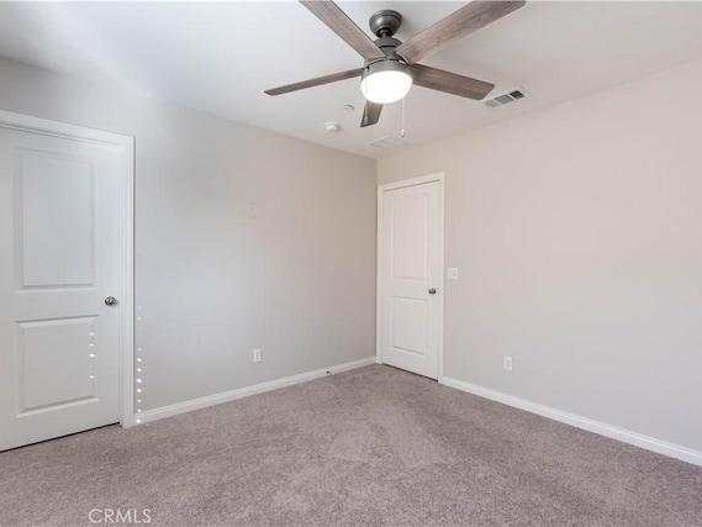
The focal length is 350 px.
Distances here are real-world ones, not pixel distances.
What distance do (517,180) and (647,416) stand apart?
190 cm

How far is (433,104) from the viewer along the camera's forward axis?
9.03 feet

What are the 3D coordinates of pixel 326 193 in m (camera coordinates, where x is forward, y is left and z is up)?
(3.73, 0.27, 0.75)

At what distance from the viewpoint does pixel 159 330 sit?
264cm

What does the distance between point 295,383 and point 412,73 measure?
111 inches

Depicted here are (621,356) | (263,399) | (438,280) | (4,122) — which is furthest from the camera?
(438,280)

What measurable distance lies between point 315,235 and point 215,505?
2.45m

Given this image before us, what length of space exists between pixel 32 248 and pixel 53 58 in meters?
1.19

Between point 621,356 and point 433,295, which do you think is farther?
point 433,295

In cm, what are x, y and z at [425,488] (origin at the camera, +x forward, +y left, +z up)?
(192, -39, -121)

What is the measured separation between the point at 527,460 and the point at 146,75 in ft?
11.3

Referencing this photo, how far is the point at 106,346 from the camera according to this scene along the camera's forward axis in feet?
8.04

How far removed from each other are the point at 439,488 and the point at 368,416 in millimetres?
911

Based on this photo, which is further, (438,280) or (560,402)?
(438,280)

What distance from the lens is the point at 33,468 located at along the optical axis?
195 centimetres

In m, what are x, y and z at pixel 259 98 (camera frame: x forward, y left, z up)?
(2.62, 0.69, 1.24)

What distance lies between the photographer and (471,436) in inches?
98.4

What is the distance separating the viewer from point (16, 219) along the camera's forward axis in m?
2.12

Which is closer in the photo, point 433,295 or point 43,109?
point 43,109

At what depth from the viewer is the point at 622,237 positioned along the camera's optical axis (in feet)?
8.25

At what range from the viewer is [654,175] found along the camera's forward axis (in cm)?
239

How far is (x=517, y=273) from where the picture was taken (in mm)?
3059

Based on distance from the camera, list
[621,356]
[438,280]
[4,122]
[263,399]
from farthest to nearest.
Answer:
[438,280], [263,399], [621,356], [4,122]
